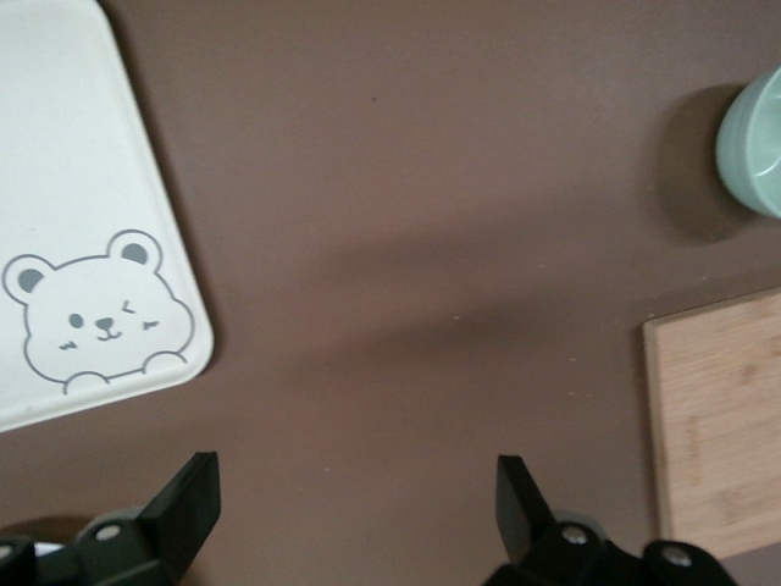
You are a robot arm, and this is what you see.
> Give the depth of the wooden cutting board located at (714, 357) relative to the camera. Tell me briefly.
Roughly 0.388 metres.
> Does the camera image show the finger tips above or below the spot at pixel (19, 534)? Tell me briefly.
The finger tips appear above the spot at pixel (19, 534) in the camera image.
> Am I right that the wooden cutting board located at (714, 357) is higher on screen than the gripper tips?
Yes.
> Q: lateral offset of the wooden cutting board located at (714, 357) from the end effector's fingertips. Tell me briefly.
0.279 metres to the right, approximately.
